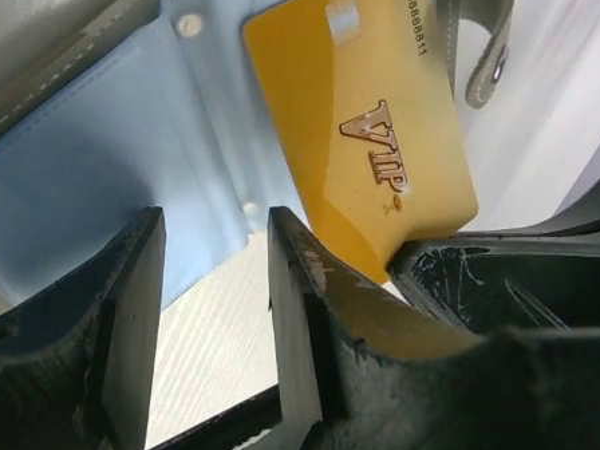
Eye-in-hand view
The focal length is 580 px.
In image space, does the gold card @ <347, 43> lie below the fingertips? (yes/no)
No.
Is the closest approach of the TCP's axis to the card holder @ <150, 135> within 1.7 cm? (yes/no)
No.
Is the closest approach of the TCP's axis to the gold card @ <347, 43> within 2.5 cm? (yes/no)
No.
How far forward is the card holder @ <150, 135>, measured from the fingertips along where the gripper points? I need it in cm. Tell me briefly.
0.7 cm ahead.
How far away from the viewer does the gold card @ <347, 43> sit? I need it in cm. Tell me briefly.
Around 14.1 cm.
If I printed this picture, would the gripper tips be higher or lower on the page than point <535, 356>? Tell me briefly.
The gripper tips are higher in the picture.
